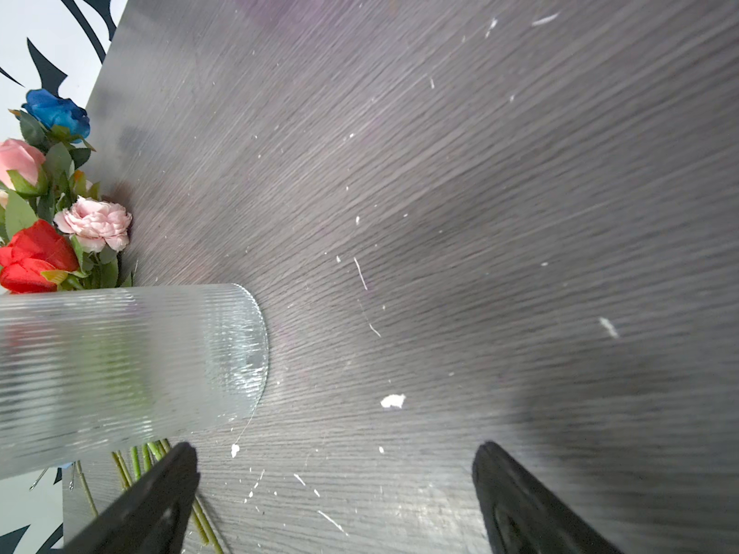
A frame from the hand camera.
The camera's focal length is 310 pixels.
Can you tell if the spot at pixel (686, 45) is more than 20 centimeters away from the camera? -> no
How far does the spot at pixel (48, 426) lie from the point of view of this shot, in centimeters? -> 11.5 centimeters
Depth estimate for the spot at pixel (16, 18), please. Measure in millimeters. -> 380 millimeters
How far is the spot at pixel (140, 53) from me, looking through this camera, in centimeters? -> 34.0 centimeters
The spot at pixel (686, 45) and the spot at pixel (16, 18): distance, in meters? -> 0.689 meters
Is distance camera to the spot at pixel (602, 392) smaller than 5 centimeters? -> no
